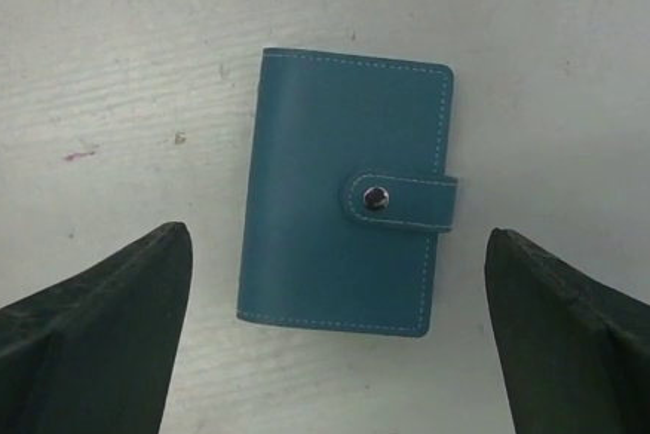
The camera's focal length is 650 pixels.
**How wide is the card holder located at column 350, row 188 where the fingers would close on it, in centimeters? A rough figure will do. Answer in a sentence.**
To fit around the card holder located at column 350, row 188, the fingers should spread 8 cm.

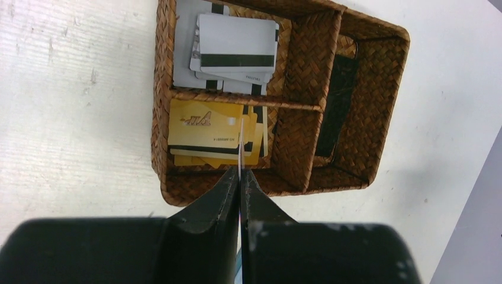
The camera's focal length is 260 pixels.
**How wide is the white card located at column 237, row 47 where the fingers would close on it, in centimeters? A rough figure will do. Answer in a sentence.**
To fit around the white card located at column 237, row 47, the fingers should spread 5 cm.

